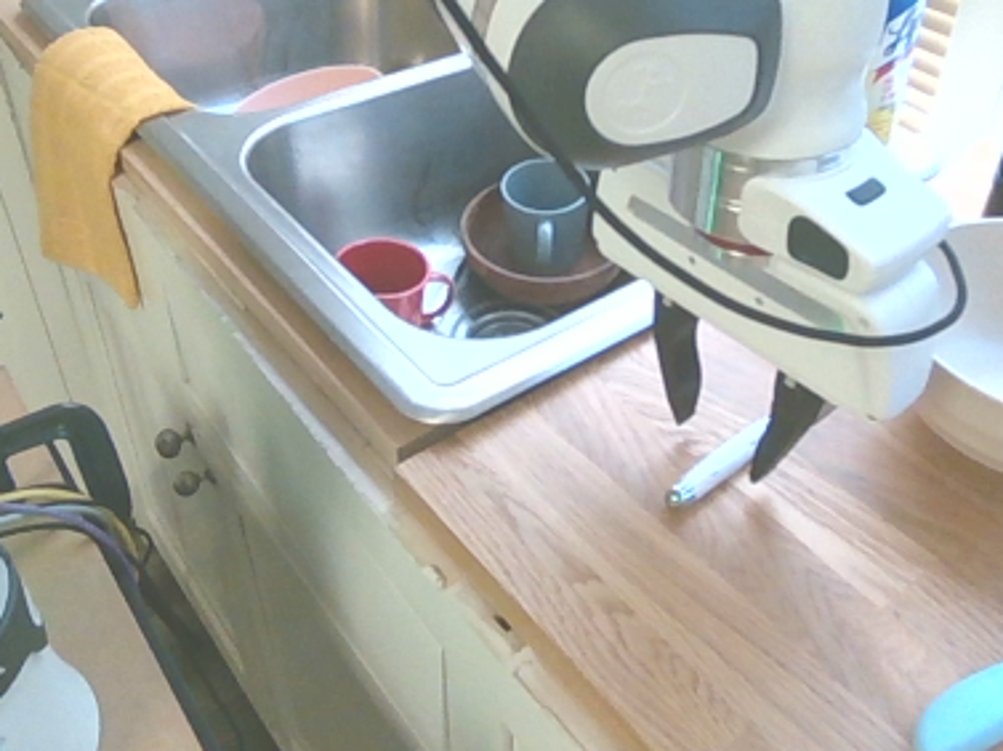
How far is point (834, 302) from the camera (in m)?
0.473
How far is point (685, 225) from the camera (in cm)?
54.0
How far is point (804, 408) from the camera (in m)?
0.529
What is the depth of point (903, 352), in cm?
45.9
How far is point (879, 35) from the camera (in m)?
0.434
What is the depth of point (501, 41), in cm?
40.1
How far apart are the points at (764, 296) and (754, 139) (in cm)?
9.5
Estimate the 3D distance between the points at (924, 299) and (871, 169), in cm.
6.2
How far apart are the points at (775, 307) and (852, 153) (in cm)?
8.6
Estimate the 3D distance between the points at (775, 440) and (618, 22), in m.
0.275
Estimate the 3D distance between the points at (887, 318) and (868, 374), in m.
0.034
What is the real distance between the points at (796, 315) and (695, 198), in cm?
7.6
